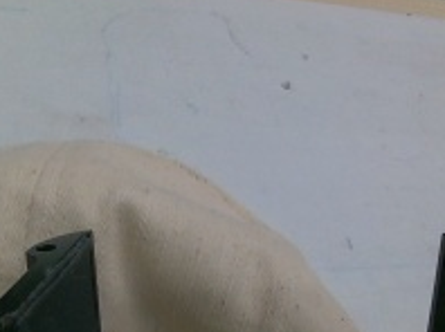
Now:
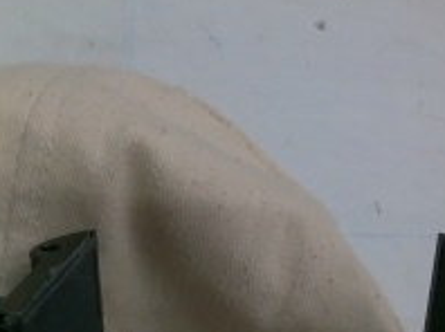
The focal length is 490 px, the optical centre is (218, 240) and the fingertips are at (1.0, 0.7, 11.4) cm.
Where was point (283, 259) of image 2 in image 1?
[255, 291]
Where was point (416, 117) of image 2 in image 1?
[379, 159]
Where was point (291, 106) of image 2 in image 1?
[263, 159]
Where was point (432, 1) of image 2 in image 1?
[387, 55]
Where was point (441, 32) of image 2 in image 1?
[397, 82]
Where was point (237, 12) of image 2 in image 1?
[210, 80]
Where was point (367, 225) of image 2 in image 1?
[339, 260]
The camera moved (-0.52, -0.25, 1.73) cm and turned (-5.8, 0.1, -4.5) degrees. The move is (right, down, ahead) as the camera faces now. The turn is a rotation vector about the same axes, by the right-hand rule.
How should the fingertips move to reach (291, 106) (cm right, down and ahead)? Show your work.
In image 1: (263, 159)
Lens distortion: small, but the shift is too small to rely on once the turn is undone
Estimated depth ≈ 19.9 cm
Right of the camera = (x - centre x) · depth / focal length = (291 - 218) · 19.9 / 490 = 3.0 cm
Down from the camera = (y - centre y) · depth / focal length = (106 - 240) · 19.9 / 490 = -5.4 cm
From the fingertips = (right, down, depth) - fingertips = (3.0, -5.4, 19.9) - (1.0, 0.7, 11.4) = (2.0, -6.1, 8.5) cm
Would the fingertips close on that exact spot? no
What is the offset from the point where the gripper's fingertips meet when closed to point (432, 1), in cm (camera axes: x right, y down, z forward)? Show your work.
In image 1: (387, 55)
Lens distortion: small
Without the rotation = (387, 55) rotated by (5.8, -0.1, 4.5) degrees = (410, 11)
Shift in x = 410 - 432 = -22 px
Pixels from centre = 410 - 218 = 192 px
Depth = (focal length · move right - pixels from centre · move ahead) / shift = (490 · (-0.52) - 192 · 1.73) / (-22) = (-254.8 - 332.16) / (-22) = -586.96 / (-22) = 26.7 cm
Right of the camera ≈ 11.8 cm
Down from the camera ≈ -13.2 cm
From the fingertips = (right, down, depth) - fingertips = (11.8, -13.2, 26.7) - (1.0, 0.7, 11.4) = (10.8, -13.9, 15.3) cm
Would the fingertips close on that exact spot? no
